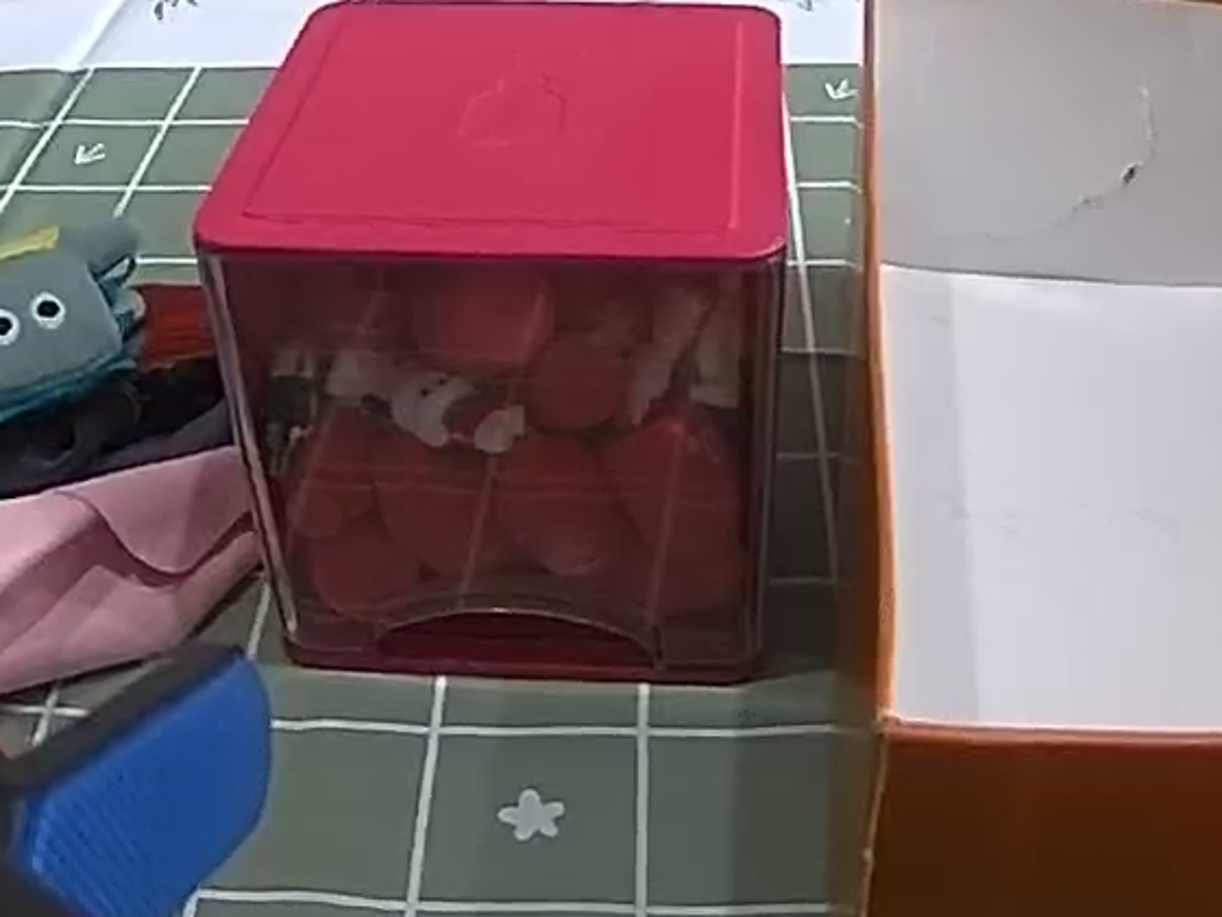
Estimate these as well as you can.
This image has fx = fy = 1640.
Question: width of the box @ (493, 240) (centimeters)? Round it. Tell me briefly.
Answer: For the box @ (493, 240), the width is 11 cm.

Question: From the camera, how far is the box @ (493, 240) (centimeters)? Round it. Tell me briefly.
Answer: The depth of the box @ (493, 240) is 30 cm.

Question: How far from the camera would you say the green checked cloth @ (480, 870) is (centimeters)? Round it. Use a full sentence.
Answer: The scene depth at the green checked cloth @ (480, 870) is 31 cm.

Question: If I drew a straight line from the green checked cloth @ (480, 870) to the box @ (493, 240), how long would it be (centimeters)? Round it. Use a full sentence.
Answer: The segment joining the green checked cloth @ (480, 870) and the box @ (493, 240) has a length of 13 cm.

